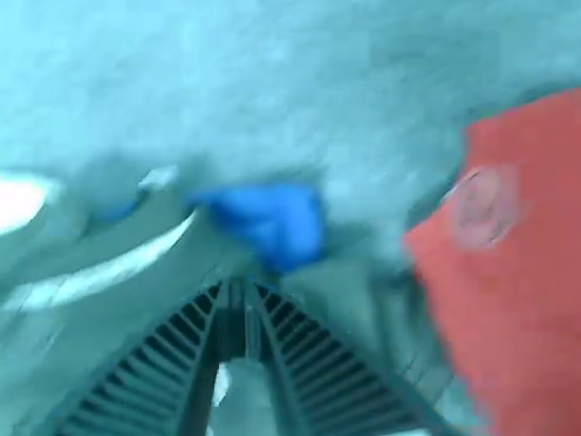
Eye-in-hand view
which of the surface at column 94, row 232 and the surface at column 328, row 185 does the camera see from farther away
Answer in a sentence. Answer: The more distant is the surface at column 328, row 185.
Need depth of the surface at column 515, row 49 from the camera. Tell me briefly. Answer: Looks like 243 millimeters.
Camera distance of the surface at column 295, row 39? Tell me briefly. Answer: Somewhere near 250 millimeters.
